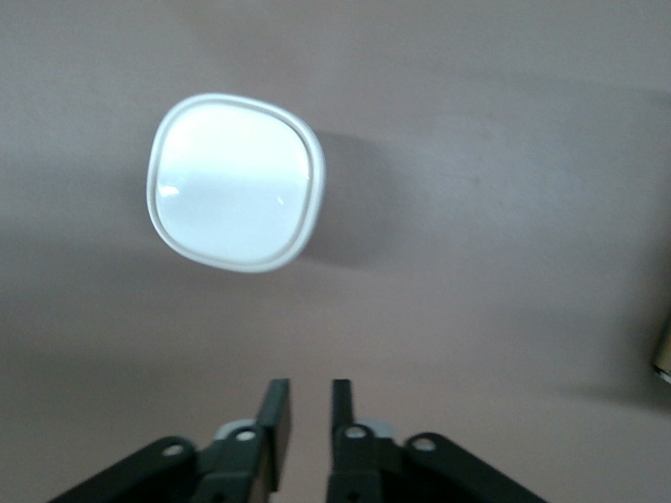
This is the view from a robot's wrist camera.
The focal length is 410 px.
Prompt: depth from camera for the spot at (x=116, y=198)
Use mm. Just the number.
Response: 447

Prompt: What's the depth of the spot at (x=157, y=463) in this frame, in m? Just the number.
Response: 0.096

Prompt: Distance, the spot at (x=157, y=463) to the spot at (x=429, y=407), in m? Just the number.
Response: 0.436

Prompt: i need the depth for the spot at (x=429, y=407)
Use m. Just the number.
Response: 0.482

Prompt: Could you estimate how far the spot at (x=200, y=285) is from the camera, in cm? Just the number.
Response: 46.2

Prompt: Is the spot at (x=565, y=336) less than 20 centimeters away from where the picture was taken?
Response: Nope

